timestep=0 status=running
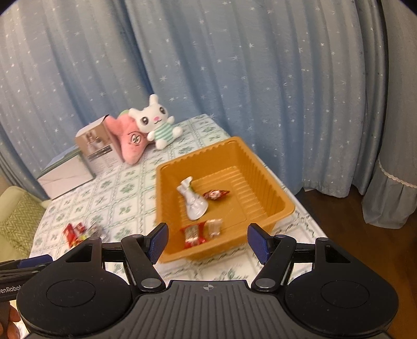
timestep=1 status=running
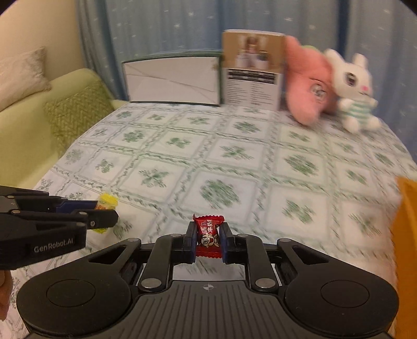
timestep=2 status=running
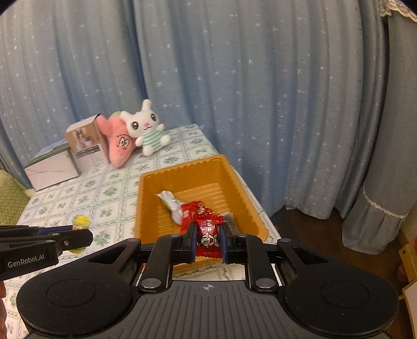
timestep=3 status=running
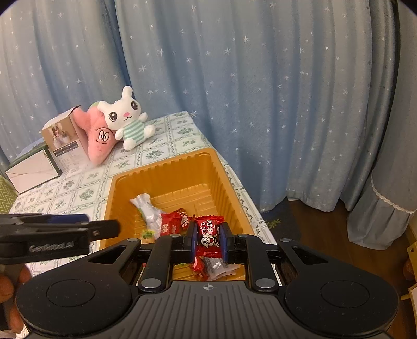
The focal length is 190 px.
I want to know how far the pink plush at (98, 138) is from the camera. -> That's 54.6 centimetres.
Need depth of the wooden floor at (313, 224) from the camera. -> Somewhere near 108.4 centimetres.
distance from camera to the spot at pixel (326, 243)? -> Depth: 97.1 centimetres.
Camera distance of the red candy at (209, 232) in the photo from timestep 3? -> 13.4 centimetres or so.
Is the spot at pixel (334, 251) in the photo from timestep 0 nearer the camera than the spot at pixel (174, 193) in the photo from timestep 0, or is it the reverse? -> The spot at pixel (334, 251) in the photo from timestep 0 is closer to the camera.
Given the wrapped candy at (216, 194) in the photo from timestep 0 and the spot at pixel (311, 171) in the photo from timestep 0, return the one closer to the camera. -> The wrapped candy at (216, 194) in the photo from timestep 0 is nearer the lens.
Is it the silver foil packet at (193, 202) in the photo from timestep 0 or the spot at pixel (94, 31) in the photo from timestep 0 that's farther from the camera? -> the spot at pixel (94, 31) in the photo from timestep 0
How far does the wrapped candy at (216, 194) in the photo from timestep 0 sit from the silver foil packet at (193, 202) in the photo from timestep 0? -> Around 4.9 centimetres, point to point.
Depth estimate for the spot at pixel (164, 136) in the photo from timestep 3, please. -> It's about 59.6 centimetres away.
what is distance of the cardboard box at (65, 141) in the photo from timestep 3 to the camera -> Maybe 51.6 centimetres.
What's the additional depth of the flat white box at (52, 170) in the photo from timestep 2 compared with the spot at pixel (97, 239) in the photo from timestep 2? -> By about 20.4 centimetres.
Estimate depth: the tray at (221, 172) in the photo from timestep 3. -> About 32.0 centimetres.
